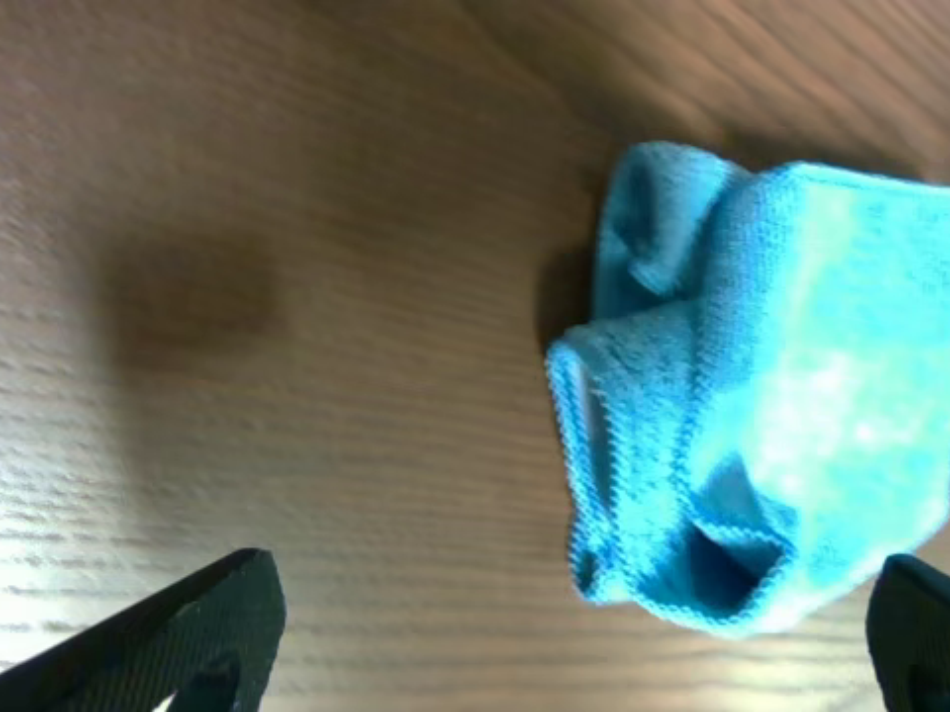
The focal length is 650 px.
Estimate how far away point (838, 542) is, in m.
0.192
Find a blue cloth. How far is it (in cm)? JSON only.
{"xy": [759, 378], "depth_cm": 16.5}
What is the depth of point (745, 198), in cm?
15.9
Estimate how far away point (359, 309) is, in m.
0.150
